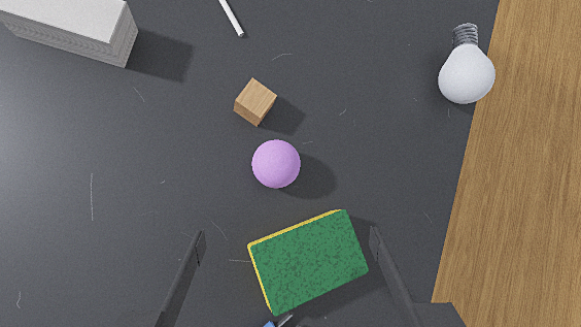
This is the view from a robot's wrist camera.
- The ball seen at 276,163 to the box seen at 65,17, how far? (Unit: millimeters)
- 194 millimeters
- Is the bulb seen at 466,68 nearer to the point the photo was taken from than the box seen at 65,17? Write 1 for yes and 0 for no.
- 0
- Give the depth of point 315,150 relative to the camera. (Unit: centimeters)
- 31.7 centimeters
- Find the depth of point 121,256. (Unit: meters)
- 0.262 meters
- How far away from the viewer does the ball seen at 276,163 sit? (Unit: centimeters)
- 26.2 centimeters
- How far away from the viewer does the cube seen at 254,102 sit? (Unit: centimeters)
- 28.3 centimeters
